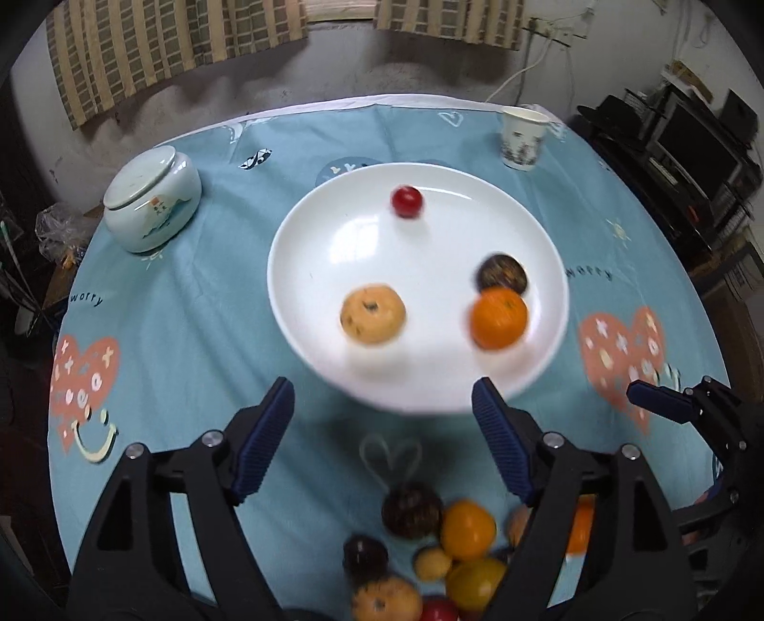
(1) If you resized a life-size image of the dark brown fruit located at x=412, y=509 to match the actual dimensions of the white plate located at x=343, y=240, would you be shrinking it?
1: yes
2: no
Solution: 2
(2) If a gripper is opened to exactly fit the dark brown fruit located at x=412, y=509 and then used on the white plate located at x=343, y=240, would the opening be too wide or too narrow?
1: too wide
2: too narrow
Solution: 2
